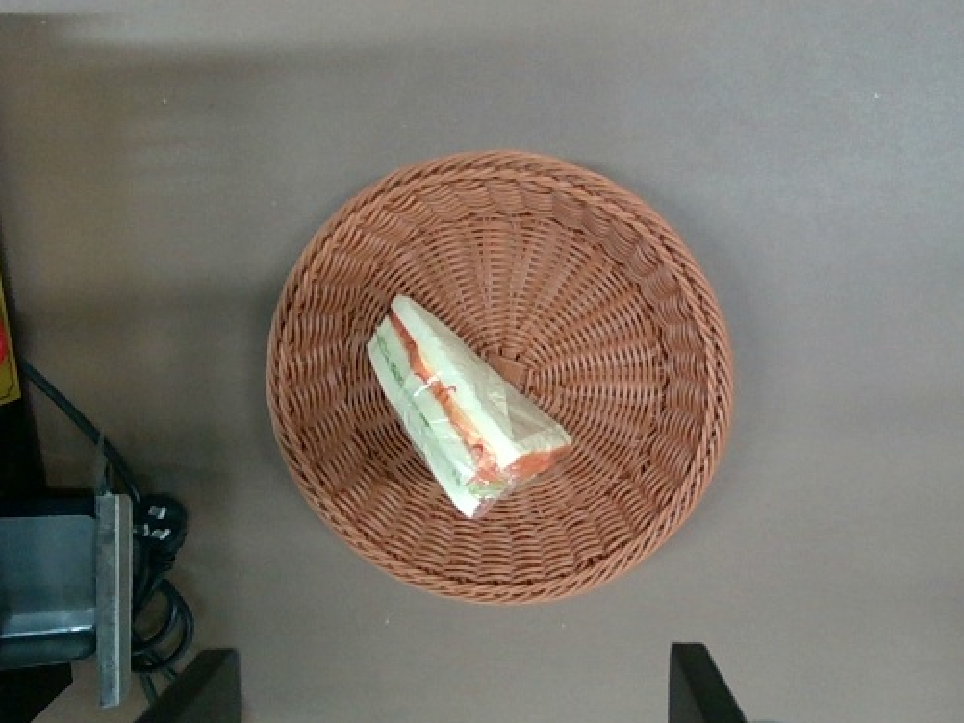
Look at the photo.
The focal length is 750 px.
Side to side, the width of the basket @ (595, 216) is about 29 cm.
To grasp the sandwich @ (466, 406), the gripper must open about 7 cm.
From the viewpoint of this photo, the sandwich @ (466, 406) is 42 cm away.
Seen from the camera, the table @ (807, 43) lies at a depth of 47 cm.
